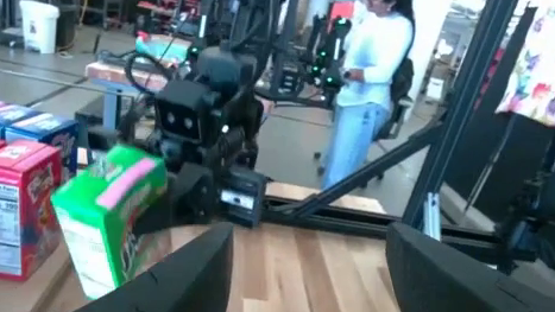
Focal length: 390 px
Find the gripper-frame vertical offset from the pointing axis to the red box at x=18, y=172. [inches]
Down: 2.2 inches.
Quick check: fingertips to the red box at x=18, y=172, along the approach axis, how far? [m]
0.219 meters.
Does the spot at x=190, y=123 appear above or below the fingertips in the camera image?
Above.
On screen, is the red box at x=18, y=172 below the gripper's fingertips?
No.
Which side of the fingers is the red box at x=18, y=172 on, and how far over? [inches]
Left: 9.5 inches.
